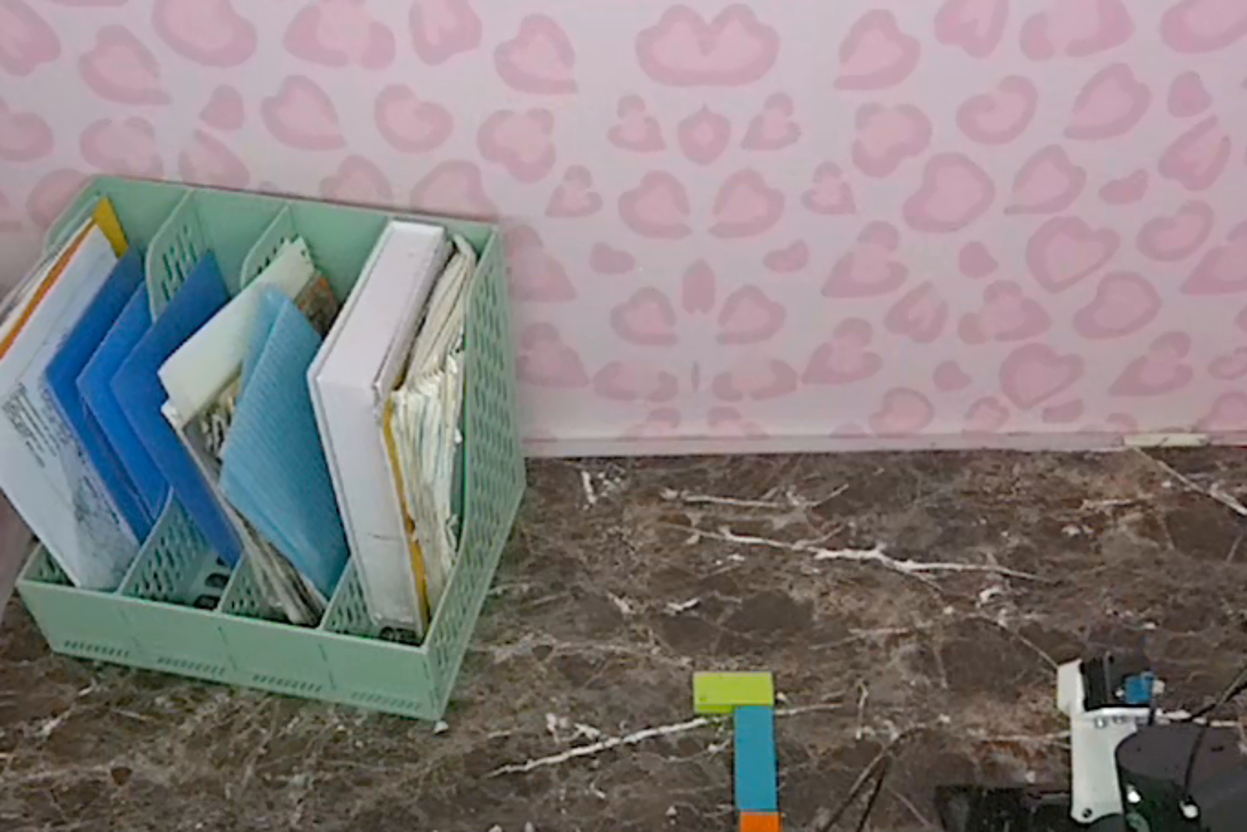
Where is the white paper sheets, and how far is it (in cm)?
(10, 416), 94.8 cm
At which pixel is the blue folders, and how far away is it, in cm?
(106, 388), 98.0 cm
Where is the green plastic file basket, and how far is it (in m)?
(256, 439), 0.925 m
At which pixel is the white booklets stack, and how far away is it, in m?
(384, 368), 0.907 m
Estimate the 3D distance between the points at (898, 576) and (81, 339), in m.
0.668
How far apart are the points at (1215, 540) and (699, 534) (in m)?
0.440
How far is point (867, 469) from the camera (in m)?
1.226
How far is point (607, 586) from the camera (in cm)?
114.3
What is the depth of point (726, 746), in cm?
103.3
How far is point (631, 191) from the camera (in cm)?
107.6
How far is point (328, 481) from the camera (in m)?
0.976
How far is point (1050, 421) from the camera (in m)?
1.265
